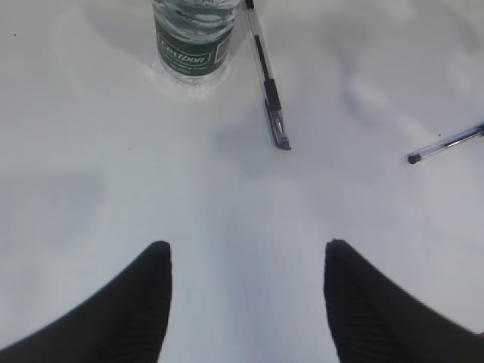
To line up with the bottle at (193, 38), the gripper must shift left.
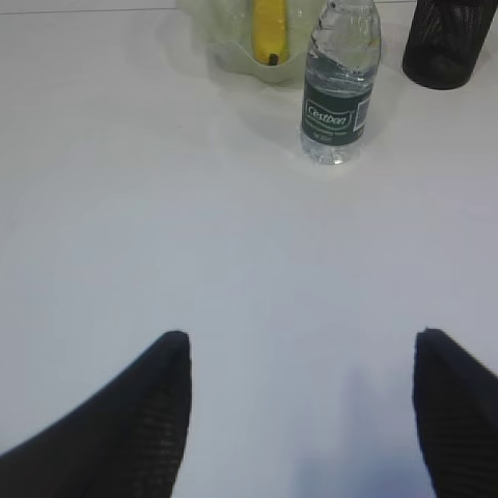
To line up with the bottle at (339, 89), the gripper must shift right.
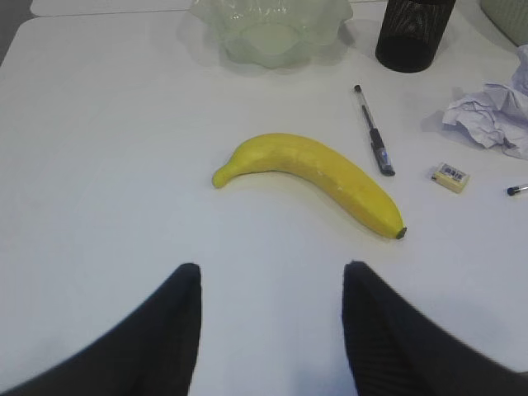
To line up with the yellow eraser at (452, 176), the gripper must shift right.
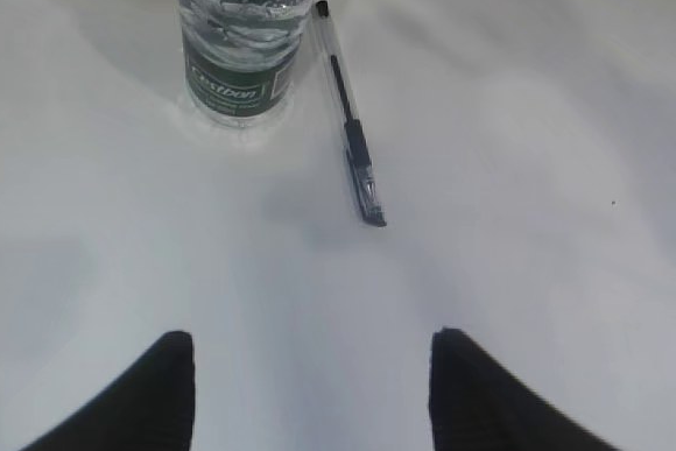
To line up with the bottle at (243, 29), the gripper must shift left.
